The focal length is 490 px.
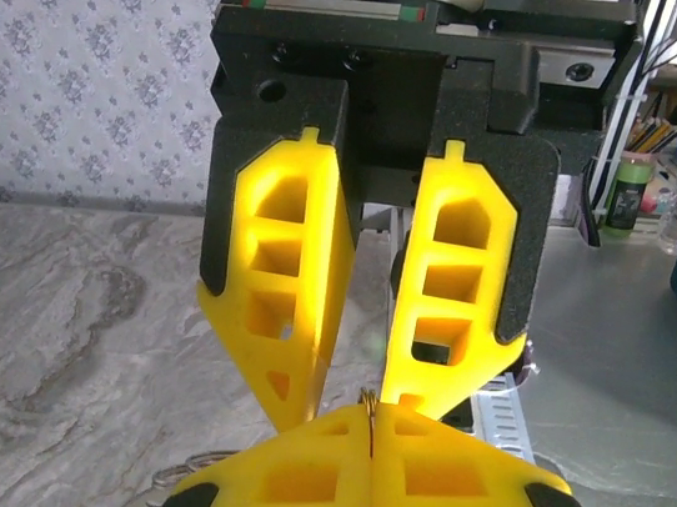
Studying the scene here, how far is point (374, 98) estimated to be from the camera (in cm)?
11.5

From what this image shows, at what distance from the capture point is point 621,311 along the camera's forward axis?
1.877 feet

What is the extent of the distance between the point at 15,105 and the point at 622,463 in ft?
2.978

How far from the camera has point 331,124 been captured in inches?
4.08

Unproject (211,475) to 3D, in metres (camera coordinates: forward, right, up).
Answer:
(0.067, -0.017, -0.030)

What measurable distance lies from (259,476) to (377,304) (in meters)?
0.515

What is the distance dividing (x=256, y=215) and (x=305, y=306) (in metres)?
0.022

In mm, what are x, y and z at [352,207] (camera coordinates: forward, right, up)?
(135, 4, 13)

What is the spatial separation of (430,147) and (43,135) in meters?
0.852

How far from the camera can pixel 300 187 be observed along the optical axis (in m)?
0.106

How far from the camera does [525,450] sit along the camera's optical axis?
0.417 meters

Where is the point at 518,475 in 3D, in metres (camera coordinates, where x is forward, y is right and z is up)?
(0.064, 0.024, -0.029)

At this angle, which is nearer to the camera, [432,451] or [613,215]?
[432,451]

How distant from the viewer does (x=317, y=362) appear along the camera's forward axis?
0.104m

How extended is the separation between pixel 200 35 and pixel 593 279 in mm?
622

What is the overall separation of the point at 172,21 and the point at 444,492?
73.1 centimetres

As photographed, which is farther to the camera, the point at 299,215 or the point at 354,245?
the point at 354,245

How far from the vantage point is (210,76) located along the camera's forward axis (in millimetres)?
704

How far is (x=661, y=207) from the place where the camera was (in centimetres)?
72.0

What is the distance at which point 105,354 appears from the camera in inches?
19.86

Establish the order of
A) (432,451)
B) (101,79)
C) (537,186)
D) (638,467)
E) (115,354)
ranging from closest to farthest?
(432,451) < (537,186) < (638,467) < (115,354) < (101,79)

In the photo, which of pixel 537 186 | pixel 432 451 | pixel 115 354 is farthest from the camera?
pixel 115 354

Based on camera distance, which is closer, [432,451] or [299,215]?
[432,451]
